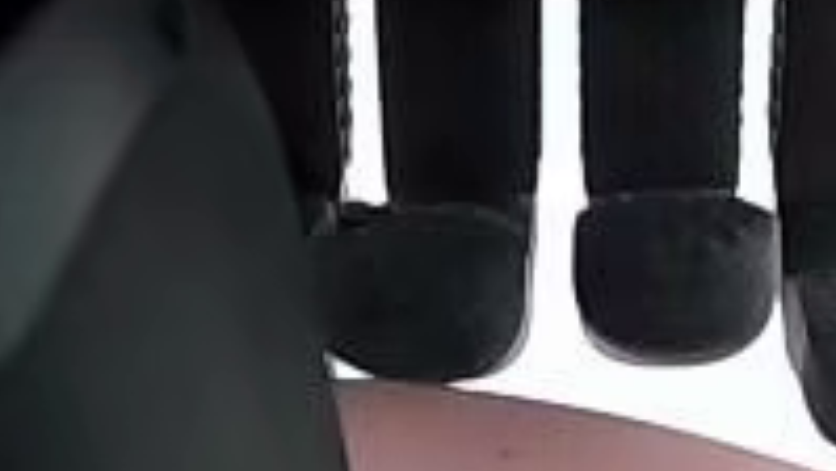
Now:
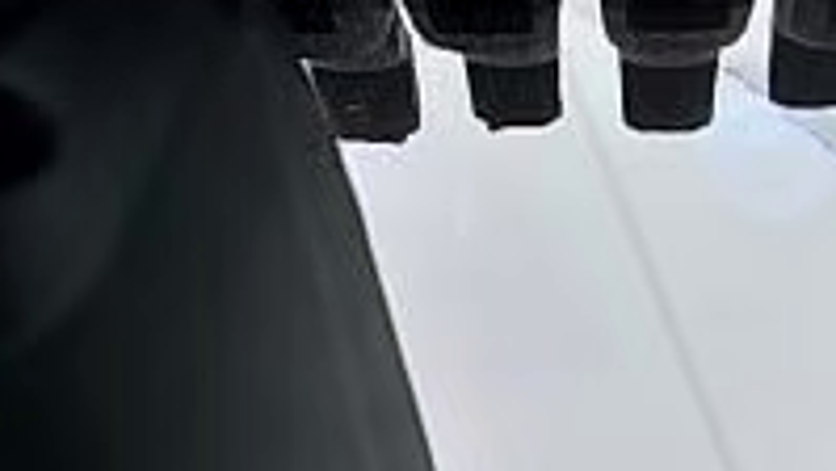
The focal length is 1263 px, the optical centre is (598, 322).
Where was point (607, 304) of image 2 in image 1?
hidden
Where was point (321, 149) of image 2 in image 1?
on the gripper
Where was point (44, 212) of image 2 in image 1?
on the gripper
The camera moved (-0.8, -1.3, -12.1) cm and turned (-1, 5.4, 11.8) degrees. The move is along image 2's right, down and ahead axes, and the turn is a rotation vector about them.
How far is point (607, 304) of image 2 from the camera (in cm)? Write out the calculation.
Same point in image 1: hidden, so can't triangulate
Depth by eye ≈ 54.6 cm
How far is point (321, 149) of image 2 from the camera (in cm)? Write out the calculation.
Same point in image 1: it moves with the camera, so can't triangulate
Depth by eye ≈ 6.2 cm
